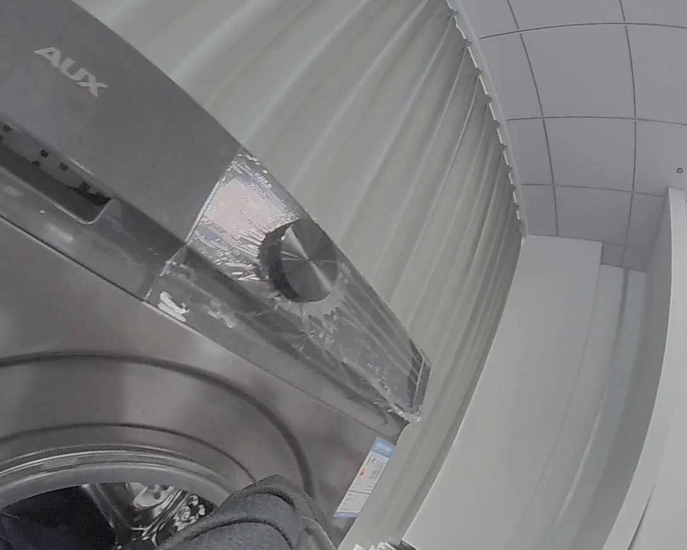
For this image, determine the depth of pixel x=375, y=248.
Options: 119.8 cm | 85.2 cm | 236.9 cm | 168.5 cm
119.8 cm
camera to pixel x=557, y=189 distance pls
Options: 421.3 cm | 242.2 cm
242.2 cm
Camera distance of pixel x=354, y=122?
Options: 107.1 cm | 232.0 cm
107.1 cm
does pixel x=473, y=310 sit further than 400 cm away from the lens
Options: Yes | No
No
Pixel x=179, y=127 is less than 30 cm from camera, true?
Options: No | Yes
Yes
